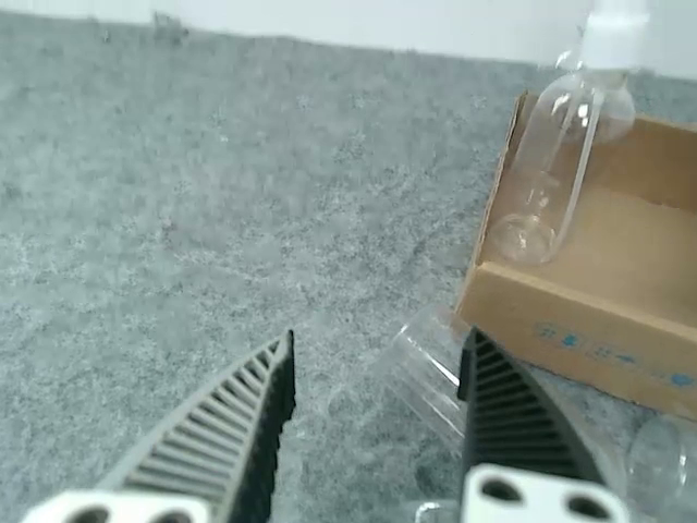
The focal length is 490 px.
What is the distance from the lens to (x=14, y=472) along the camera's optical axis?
0.21 metres

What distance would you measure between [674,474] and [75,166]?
0.36m

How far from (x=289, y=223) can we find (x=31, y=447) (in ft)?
0.54

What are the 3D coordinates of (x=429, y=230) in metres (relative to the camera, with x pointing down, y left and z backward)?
(-0.020, -0.048, -0.284)

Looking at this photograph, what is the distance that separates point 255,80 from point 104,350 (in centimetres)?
22.7

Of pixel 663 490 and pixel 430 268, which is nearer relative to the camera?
pixel 663 490

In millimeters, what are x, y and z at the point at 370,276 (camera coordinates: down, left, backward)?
(6, -13, -264)

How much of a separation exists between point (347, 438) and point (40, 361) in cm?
15.5

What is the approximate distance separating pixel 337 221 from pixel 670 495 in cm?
20.1

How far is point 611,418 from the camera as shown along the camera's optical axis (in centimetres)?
20.6

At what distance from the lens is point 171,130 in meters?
0.34

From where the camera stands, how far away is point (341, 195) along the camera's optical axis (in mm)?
304

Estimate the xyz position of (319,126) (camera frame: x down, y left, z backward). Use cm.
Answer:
(-9.6, 1.8, -34.2)

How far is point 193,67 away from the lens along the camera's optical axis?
0.38 metres

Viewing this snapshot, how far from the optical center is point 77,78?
37.6 cm

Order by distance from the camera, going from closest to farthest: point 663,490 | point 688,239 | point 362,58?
point 663,490, point 688,239, point 362,58

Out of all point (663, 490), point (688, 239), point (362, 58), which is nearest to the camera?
point (663, 490)

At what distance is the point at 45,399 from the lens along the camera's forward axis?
229 millimetres

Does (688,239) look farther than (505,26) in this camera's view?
No

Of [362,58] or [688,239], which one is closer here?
[688,239]

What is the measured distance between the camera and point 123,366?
0.774ft

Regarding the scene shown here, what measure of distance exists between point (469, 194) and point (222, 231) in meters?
0.15

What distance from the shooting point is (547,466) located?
0.09 meters
